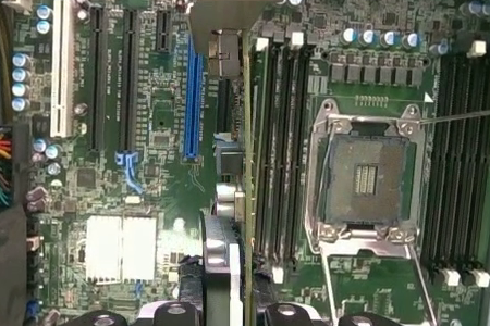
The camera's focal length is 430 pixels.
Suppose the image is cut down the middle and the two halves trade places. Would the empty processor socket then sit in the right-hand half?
No.
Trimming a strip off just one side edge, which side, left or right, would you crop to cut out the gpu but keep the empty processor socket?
Left.
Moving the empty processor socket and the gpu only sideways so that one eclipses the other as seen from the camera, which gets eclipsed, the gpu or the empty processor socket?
The empty processor socket.
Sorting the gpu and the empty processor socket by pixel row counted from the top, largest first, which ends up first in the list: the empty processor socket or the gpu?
The gpu.
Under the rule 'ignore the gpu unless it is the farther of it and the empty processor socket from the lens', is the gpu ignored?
Yes.
